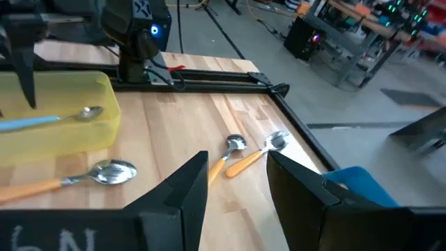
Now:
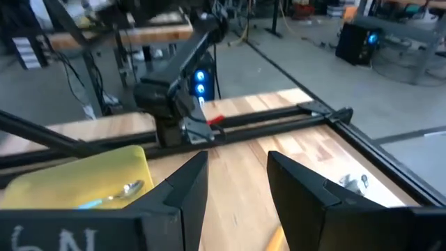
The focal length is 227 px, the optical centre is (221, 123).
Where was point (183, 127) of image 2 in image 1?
[146, 67]
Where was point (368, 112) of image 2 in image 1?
[298, 101]
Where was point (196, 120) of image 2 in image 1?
[156, 65]
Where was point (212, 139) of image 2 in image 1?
[172, 84]
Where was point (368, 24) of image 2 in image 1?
[316, 25]
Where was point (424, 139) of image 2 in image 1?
[333, 130]
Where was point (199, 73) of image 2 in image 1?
[153, 27]
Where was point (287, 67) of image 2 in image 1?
[239, 44]
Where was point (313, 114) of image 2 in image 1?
[258, 83]
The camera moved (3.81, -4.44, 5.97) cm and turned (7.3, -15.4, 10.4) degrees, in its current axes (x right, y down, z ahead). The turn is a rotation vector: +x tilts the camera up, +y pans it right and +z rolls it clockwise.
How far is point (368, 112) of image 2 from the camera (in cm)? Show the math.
Same point in image 1: (298, 101)
Lens distortion: small
Without the rotation = (298, 101) rotated by (-7.3, 15.4, -10.4) degrees = (370, 108)
Disparity in y = 108 - 112 = -4 px, too small to triangulate
Estimated depth: about 211.9 cm
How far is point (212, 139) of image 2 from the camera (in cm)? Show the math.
Same point in image 1: (172, 84)
Lens distortion: small
Without the rotation = (172, 84) rotated by (-7.3, 15.4, -10.4) degrees = (230, 118)
Disparity in y = 118 - 139 = -21 px
Pixels from centre = 118 - 123 = -5 px
Depth = (focal length * move down - pixels from centre * move ahead) / disparity = (227 * (-4.44) - (-5) * 5.97) / (-21) = (-1007.88 - (-29.85)) / (-21) = -978.03 / (-21) = 46.6 cm
